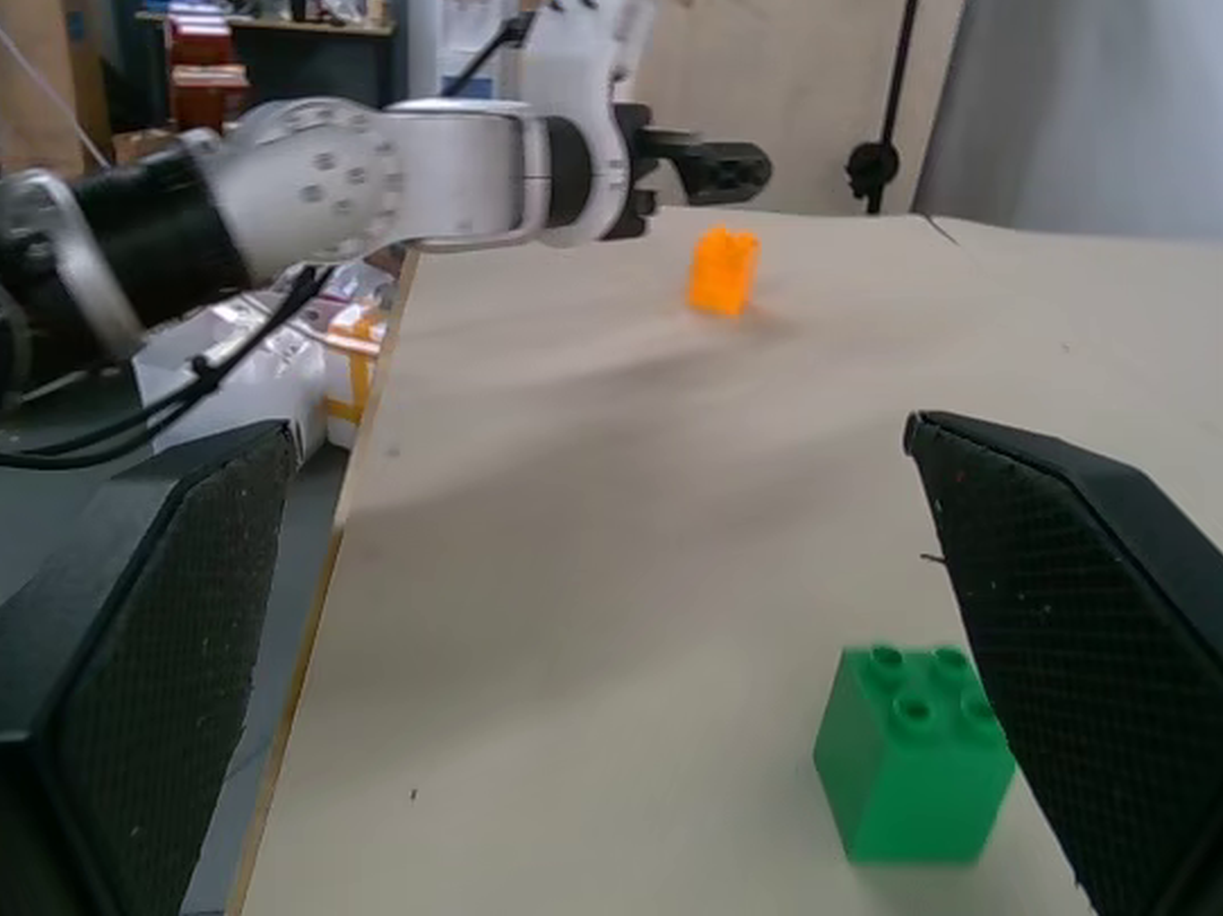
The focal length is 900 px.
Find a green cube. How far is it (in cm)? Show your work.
Position in the image: (914, 749)
Endpoints: (915, 650), (915, 865)
Size in pixels = 865 − 650 = 215 px
Actual size ≈ 4.8 cm
Depth = focal length × actual size / size in pixels = 900 × 4.8 / 215 = 20.1 cm
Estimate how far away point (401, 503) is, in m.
0.314
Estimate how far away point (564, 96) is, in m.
0.366
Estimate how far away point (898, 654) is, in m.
0.207
